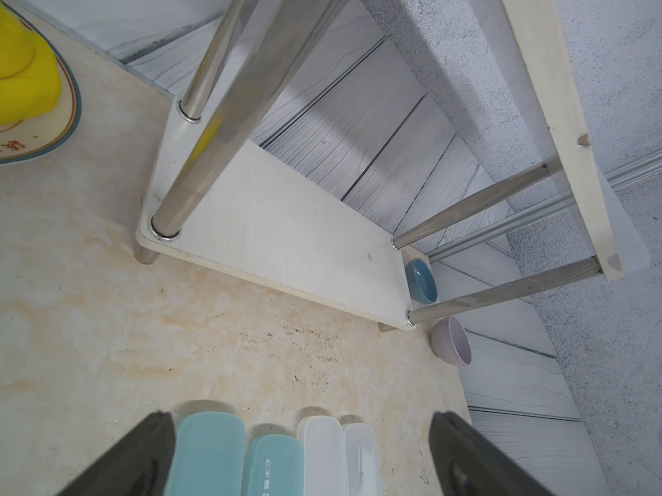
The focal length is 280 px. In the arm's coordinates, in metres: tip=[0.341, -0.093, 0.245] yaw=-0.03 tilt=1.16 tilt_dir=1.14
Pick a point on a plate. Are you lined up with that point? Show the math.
Plate: pixel (17, 141)
Going straight down, the gripper lands at: (120, 434)
Offset right in the image ~ -0.152 m
Offset up in the image ~ 0.218 m
Image right, in the arm's axes = (cos(yaw), sin(yaw)) = (cos(-0.03), sin(-0.03)) = (1.000, -0.030)
Image up, in the arm's axes = (-sin(yaw), cos(yaw)) = (0.030, 1.000)
Move = offset right * image right + offset up * image up = -0.152 * (1.000, -0.030) + 0.218 * (0.030, 1.000) = (-0.145, 0.223) m
Target = tip + move = (0.341, -0.093) + (-0.145, 0.223) = (0.196, 0.130) m
Distance to move = sqrt((-0.145)**2 + 0.223**2) = 0.266 m
Lined up (within 0.02 m)? 0.266 >= 0.02, so no
